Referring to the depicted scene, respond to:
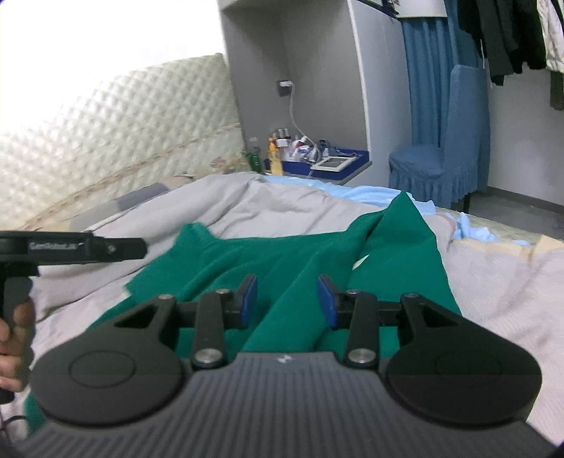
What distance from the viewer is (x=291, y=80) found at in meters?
1.270

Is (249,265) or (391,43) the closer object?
(249,265)

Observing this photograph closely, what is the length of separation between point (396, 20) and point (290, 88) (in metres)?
0.899

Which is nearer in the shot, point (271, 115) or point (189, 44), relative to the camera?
point (189, 44)

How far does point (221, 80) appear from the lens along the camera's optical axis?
974 mm

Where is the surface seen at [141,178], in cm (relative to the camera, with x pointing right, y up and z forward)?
(-52.4, 14.4, 83.7)

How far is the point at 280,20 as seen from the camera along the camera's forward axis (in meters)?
1.102

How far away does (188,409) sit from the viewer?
38 mm

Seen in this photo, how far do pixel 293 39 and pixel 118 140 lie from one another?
98.1cm

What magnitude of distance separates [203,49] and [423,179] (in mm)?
1216

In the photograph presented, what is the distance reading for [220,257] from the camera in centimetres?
41.6

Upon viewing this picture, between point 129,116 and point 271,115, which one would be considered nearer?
point 129,116

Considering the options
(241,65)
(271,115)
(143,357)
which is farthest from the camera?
(271,115)

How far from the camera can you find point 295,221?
1.906 ft

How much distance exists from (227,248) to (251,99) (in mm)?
926

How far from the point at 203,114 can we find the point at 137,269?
0.688 metres

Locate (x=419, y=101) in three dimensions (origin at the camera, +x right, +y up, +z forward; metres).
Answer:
(0.931, 0.807, 1.520)

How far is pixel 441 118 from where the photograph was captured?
1.469m

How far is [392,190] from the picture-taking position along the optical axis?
672 mm

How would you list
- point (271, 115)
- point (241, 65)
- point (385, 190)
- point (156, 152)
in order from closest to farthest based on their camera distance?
point (385, 190) < point (156, 152) < point (241, 65) < point (271, 115)

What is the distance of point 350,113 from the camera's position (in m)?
1.158

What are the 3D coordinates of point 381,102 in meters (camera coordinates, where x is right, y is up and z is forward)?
(0.489, 0.592, 1.188)

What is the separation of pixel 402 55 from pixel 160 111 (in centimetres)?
148.0
